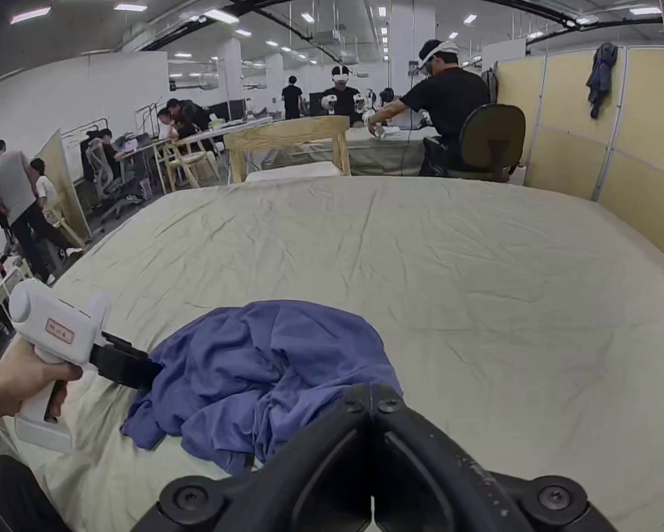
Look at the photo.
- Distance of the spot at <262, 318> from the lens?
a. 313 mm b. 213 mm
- a. 313 mm
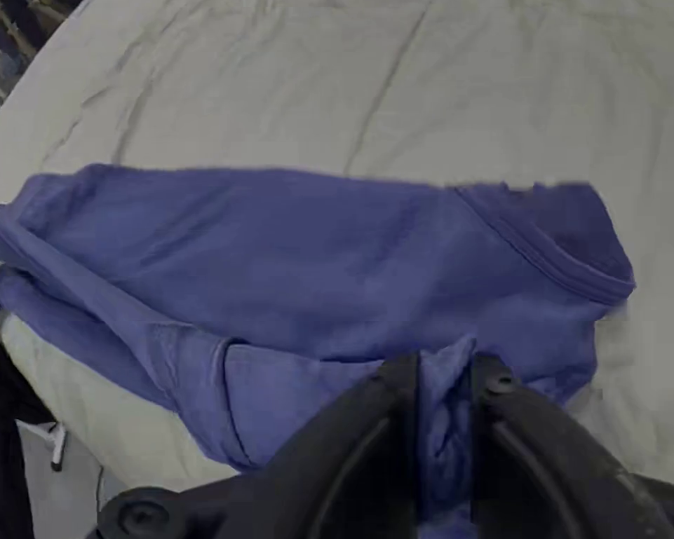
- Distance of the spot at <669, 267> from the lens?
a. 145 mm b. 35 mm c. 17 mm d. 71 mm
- a. 145 mm
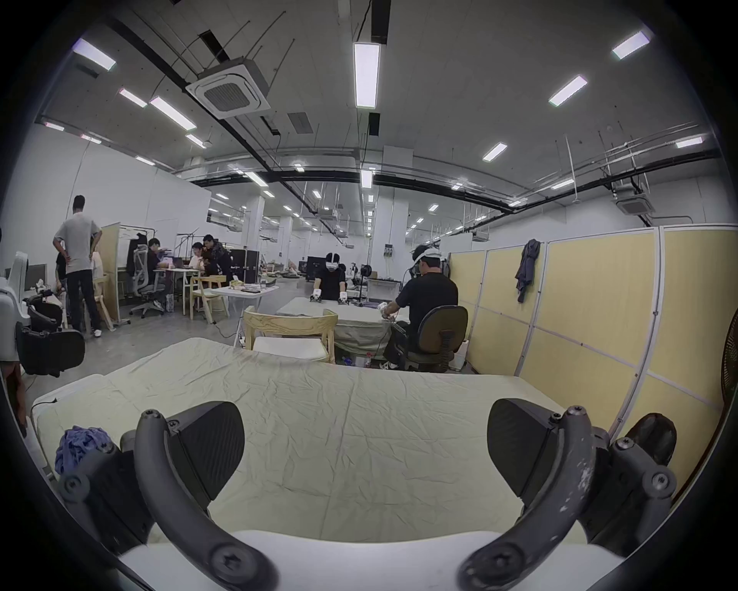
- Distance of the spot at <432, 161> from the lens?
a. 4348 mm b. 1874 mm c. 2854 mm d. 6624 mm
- d. 6624 mm
